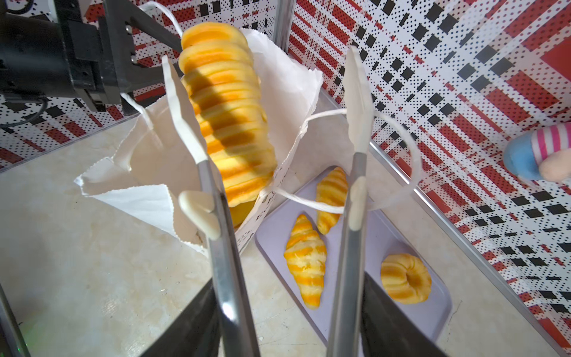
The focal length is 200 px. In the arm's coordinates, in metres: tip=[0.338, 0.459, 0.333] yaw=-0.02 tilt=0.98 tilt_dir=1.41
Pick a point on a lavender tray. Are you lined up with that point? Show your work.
Lavender tray: pixel (386, 235)
Spot straight below the gripper: (252, 292)
Offset right in the image: about 0.296 m
Offset up in the image: about 0.109 m
Image right, in the arm's axes = (cos(yaw), sin(yaw)) = (cos(-0.02), sin(-0.02)) = (1.000, -0.020)
Image up, in the arm's axes = (-sin(yaw), cos(yaw)) = (0.020, 1.000)
Move = offset right * image right + offset up * image up = 0.296 * (1.000, -0.020) + 0.109 * (0.020, 1.000) = (0.298, 0.103) m
New position = tip + move = (0.338, 0.459) + (0.298, 0.103) = (0.636, 0.562) m
Distance to move = sqrt(0.298^2 + 0.103^2) = 0.315 m
Lined up (within 0.02 m)? 0.315 >= 0.02, so no
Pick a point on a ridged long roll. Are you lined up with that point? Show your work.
Ridged long roll: pixel (228, 117)
Spot straight below the gripper: (252, 292)
Offset right in the image: about -0.042 m
Offset up in the image: about 0.097 m
Image right, in the arm's axes = (cos(yaw), sin(yaw)) = (cos(-0.02), sin(-0.02)) = (1.000, -0.020)
Image up, in the arm's axes = (-sin(yaw), cos(yaw)) = (0.020, 1.000)
Move = offset right * image right + offset up * image up = -0.042 * (1.000, -0.020) + 0.097 * (0.020, 1.000) = (-0.040, 0.098) m
New position = tip + move = (0.338, 0.459) + (-0.040, 0.098) = (0.298, 0.557) m
Distance to move = sqrt((-0.040)^2 + 0.098^2) = 0.106 m
Lined up (within 0.02 m)? 0.106 >= 0.02, so no
